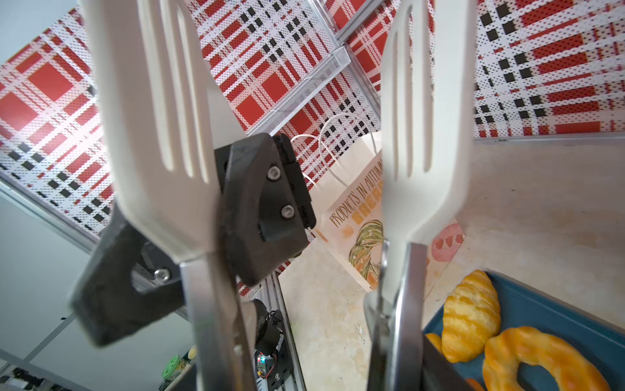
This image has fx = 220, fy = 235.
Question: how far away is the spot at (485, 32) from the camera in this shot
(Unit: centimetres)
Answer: about 46.9 centimetres

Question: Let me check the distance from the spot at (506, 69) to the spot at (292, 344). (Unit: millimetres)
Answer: about 785 millimetres

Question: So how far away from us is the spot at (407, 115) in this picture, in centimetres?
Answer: about 6.5 centimetres

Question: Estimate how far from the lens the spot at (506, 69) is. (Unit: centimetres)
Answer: about 48.9 centimetres

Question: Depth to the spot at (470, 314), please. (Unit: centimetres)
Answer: about 31.0 centimetres

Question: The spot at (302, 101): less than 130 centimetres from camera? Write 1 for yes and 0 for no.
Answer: 1

